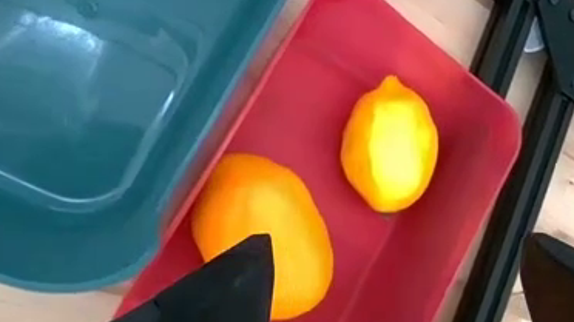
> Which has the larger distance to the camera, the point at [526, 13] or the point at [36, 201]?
point at [526, 13]
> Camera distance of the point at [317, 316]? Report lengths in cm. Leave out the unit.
28.1
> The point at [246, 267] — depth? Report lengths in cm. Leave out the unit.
8.8
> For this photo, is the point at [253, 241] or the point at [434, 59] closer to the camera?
point at [253, 241]
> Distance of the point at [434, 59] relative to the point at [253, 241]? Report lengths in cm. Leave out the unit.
16.3
